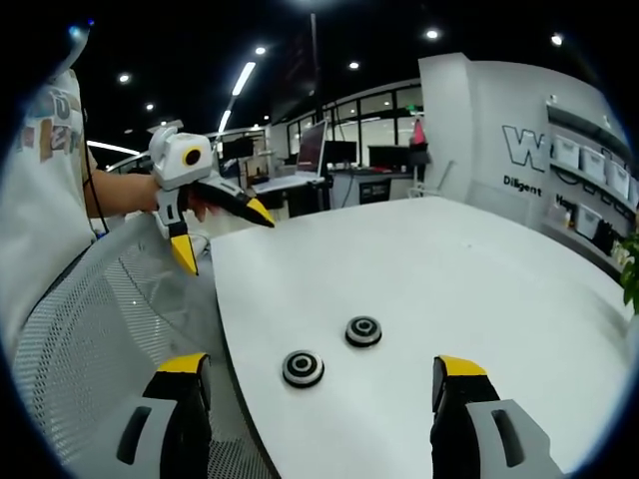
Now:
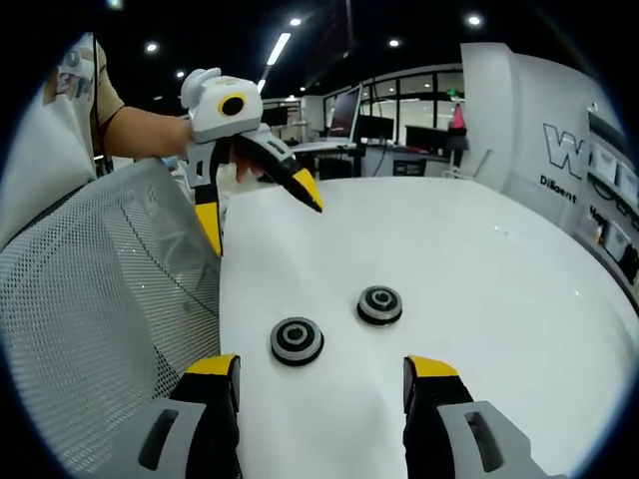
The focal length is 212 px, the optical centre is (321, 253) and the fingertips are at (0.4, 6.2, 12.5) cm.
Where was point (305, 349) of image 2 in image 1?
[311, 374]
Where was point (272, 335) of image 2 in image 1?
[283, 366]
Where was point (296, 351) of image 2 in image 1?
[304, 376]
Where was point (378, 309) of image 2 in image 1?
[363, 335]
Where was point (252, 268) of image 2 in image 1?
[247, 311]
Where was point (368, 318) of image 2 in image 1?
[355, 343]
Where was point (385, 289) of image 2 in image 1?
[366, 318]
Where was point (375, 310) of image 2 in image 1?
[360, 336]
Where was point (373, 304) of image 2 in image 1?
[358, 332]
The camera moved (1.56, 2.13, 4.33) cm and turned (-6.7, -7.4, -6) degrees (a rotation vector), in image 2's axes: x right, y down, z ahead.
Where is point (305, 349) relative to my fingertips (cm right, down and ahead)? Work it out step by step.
In image 1: (311, 374)
Lens distortion: too large to triangulate
Depth by eye: about 14.8 cm
Right of the camera: about -1.2 cm
Down from the camera: about 7.3 cm
Offset = (right, down, depth) - fingertips = (-1.2, 7.3, 14.8) - (0.4, 6.2, 12.5) = (-1.6, 1.1, 2.3) cm
Between the fingers? no
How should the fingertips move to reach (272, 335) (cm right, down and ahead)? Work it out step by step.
In image 1: (283, 366)
Lens distortion: too large to triangulate
Depth by eye: about 16.0 cm
Right of the camera: about -4.1 cm
Down from the camera: about 6.7 cm
Offset = (right, down, depth) - fingertips = (-4.1, 6.7, 16.0) - (0.4, 6.2, 12.5) = (-4.5, 0.5, 3.5) cm
Between the fingers? no
